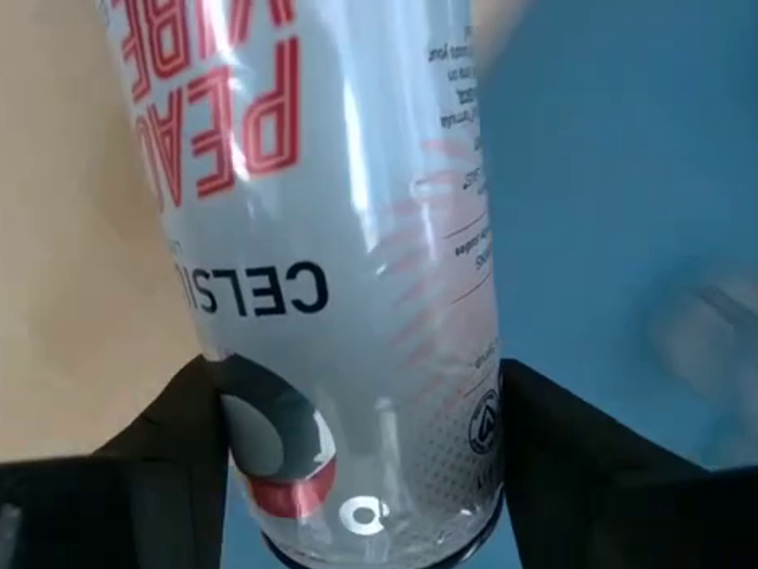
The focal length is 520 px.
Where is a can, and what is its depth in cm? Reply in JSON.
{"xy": [303, 99], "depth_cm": 6.6}
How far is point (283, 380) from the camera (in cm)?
7.8
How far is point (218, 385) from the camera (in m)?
0.086
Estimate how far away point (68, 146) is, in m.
0.115
